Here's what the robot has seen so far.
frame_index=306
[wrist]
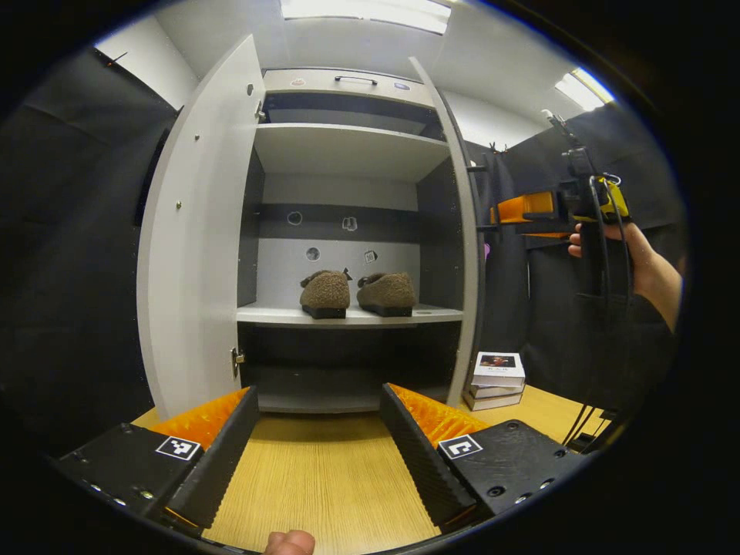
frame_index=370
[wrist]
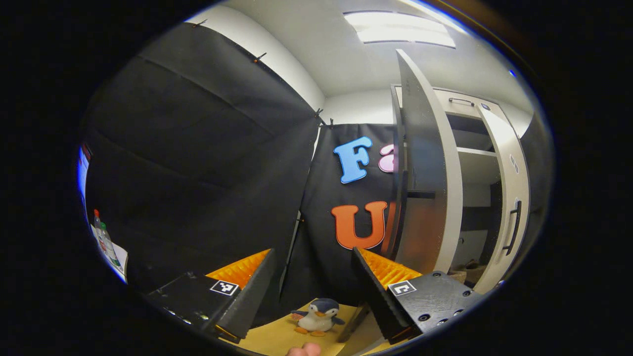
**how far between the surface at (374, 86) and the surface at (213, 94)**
2249 millimeters or so.

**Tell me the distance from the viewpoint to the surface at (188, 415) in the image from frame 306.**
Maybe 78 millimeters.

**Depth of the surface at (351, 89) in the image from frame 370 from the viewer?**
The depth is 2063 millimeters.

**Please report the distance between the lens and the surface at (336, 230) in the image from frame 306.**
About 748 millimeters from the camera.

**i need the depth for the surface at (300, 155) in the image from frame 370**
I'd say 1152 millimeters.

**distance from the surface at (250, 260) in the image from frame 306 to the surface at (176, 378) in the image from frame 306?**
Looks like 461 millimeters.

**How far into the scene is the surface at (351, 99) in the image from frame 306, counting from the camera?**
The camera is 499 millimeters from the surface at (351, 99) in the image from frame 306.

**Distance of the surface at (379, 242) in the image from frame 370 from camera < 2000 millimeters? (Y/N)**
Y

